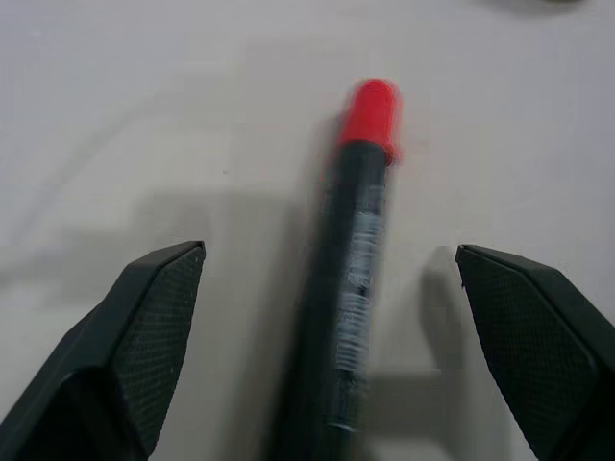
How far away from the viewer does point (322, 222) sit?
Roughly 9.9 cm.
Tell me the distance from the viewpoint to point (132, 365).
Roughly 6.2 cm.
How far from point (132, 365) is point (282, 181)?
Roughly 7.2 cm.
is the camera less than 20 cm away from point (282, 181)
Yes.
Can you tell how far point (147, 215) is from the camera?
Roughly 11.7 cm.
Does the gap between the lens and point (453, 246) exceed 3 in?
Yes.
